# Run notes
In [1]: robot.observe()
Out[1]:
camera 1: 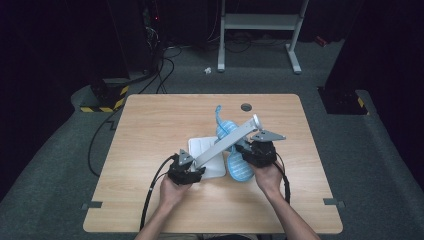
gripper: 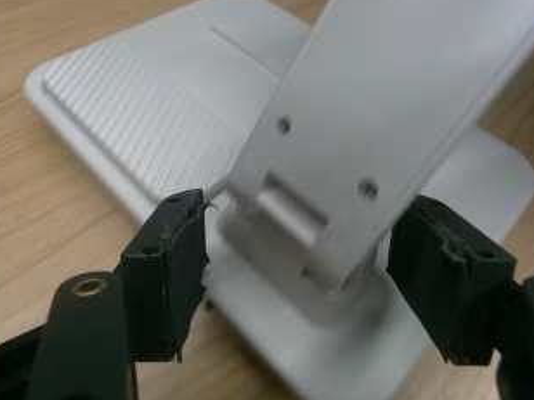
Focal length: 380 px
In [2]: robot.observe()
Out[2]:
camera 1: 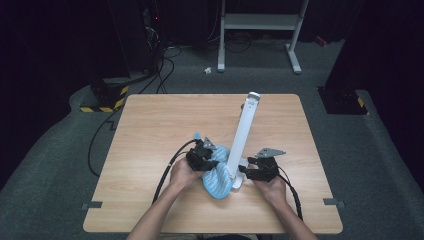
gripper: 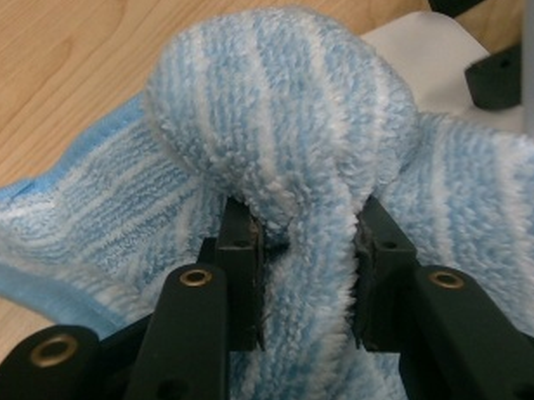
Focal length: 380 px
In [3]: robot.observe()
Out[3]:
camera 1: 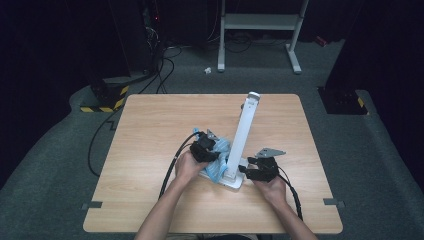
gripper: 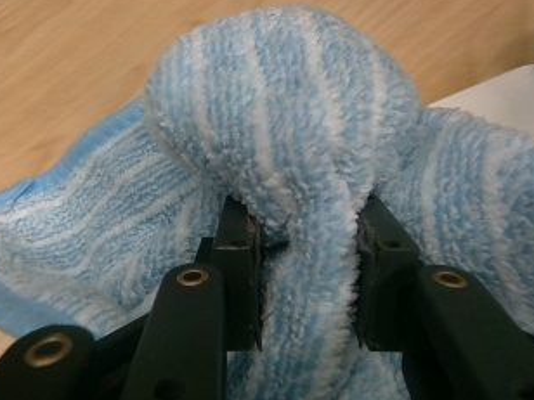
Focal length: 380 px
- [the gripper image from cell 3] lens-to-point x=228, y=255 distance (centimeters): 7.6
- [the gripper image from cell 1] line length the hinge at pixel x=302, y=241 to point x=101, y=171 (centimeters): 8.4
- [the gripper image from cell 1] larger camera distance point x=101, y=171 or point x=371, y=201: point x=101, y=171
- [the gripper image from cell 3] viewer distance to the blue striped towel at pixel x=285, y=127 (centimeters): 8.8
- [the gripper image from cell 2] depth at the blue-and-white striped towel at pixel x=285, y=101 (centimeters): 9.1
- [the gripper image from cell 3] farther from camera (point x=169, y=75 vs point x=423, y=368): point x=169, y=75
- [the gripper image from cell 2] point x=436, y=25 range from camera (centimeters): 15.8
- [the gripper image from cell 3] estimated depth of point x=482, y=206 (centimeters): 9.4
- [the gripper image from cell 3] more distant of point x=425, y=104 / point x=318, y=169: point x=425, y=104
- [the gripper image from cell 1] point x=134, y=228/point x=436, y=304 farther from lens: point x=134, y=228
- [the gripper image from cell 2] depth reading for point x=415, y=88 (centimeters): 15.1
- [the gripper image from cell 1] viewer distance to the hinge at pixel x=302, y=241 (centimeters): 8.0
